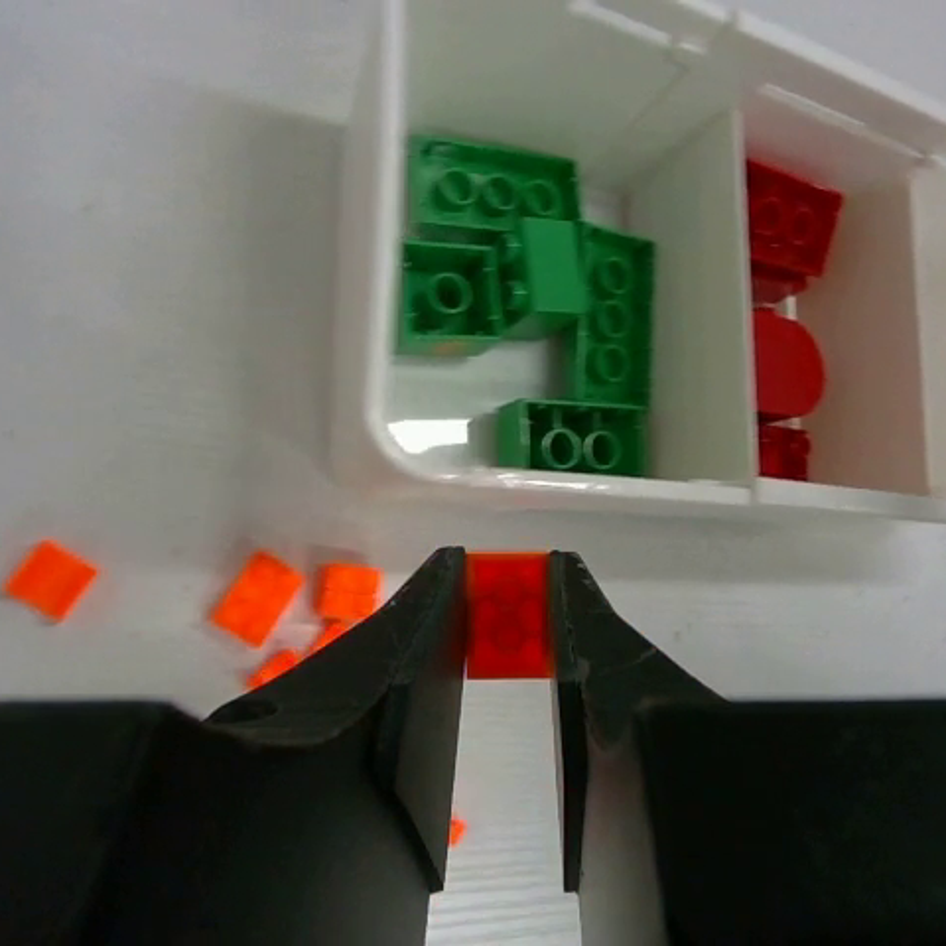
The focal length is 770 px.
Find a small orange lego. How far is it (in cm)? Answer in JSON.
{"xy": [345, 592], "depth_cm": 22.7}
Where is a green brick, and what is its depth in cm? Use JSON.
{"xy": [609, 343], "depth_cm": 27.7}
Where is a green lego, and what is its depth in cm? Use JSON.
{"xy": [542, 434], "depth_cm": 25.5}
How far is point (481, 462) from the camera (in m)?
0.263
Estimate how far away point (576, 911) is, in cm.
7.6
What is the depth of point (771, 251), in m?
0.286
